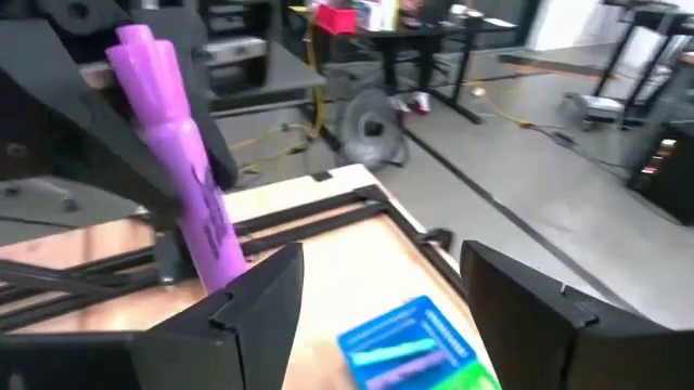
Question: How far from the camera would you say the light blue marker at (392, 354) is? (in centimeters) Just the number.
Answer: 48.4

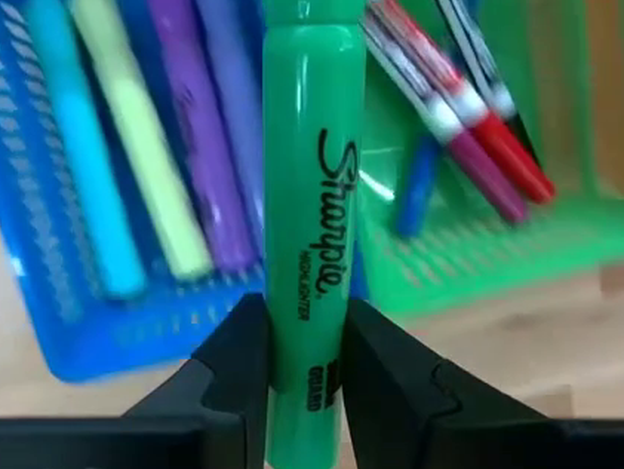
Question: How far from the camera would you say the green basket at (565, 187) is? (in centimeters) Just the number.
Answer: 21.4

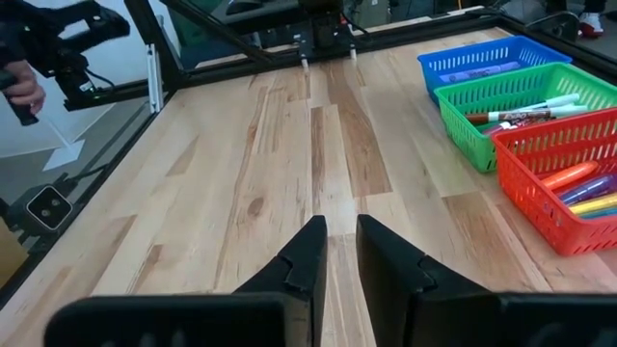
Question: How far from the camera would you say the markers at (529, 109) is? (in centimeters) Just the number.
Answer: 35.3

